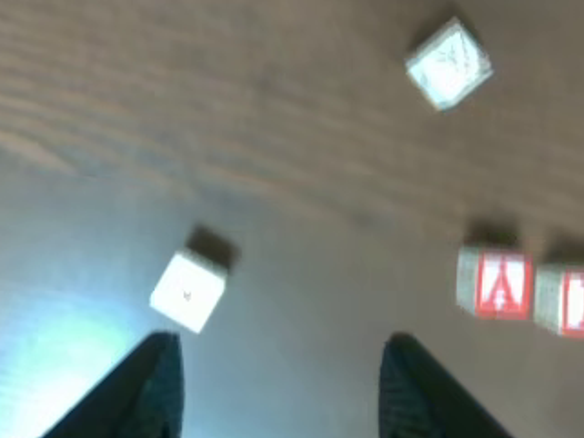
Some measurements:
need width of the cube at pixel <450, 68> Roughly 3.8 cm.
